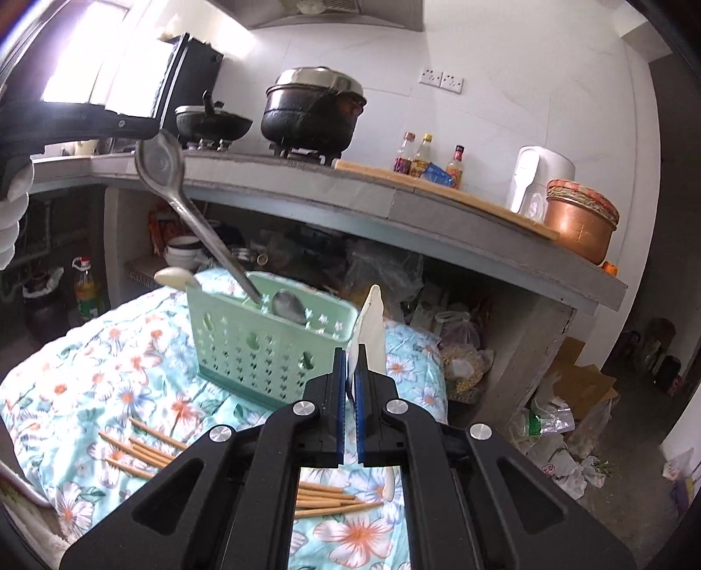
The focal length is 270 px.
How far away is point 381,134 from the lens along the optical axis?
3.041ft

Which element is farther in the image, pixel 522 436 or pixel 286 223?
pixel 286 223

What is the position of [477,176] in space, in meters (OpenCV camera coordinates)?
(0.504, -0.440, 0.889)

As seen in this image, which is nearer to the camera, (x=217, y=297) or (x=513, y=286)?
(x=217, y=297)

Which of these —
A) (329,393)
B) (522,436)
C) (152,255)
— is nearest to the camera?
(329,393)

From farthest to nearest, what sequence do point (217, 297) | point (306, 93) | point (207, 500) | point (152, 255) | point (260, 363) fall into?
point (152, 255) > point (306, 93) > point (260, 363) > point (217, 297) > point (207, 500)

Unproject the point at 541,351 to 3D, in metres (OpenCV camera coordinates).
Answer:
(0.482, 0.153, 0.529)

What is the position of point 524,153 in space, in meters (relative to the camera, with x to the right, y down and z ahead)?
(0.566, -0.435, 0.643)

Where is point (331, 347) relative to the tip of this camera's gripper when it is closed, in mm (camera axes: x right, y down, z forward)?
(-15, 15, 110)

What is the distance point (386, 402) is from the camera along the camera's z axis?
83 millimetres

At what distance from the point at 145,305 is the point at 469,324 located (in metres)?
0.823

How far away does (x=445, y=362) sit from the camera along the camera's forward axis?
645 millimetres

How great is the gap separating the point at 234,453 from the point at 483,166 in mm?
1116

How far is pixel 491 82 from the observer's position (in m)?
0.743

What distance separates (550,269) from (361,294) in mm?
498

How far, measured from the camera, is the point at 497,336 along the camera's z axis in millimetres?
676

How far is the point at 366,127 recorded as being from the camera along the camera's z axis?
0.932m

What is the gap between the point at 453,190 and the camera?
429mm

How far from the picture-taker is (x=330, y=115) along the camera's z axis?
0.590m

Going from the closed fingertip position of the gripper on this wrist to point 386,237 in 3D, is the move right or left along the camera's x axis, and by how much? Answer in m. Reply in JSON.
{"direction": "right", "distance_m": 0.076}

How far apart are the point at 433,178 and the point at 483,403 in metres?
0.737

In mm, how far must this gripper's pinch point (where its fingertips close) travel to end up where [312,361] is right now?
134

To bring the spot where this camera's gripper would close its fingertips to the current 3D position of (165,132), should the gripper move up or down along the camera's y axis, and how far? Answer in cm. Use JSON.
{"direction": "up", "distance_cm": 16.7}

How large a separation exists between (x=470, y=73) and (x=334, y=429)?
125.9 cm

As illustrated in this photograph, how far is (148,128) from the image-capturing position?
0.469 ft

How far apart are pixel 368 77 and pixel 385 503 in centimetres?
126.9

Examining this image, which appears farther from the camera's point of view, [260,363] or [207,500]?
[260,363]
